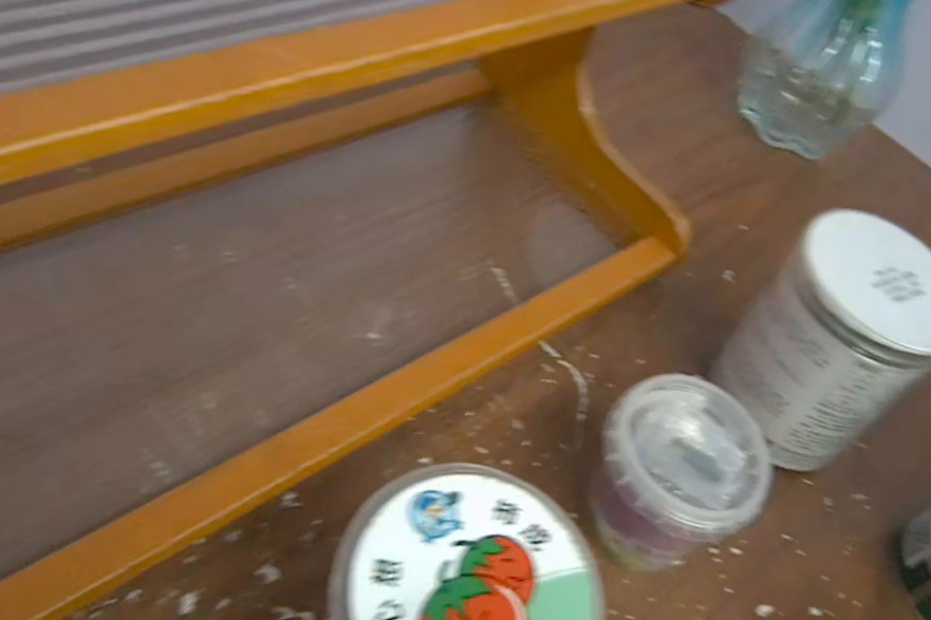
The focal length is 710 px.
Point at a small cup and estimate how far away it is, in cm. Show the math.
Position in the image: (685, 475)
Endpoints: (631, 388), (709, 543)
Size in pixels = √((709 − 631)² + (543 − 388)²) = 174 px
Actual size ≈ 6.8 cm
Depth = focal length × actual size / size in pixels = 710 × 6.8 / 174 = 27.7 cm
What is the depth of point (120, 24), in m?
0.215
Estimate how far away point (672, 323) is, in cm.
42.4
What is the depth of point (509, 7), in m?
0.260
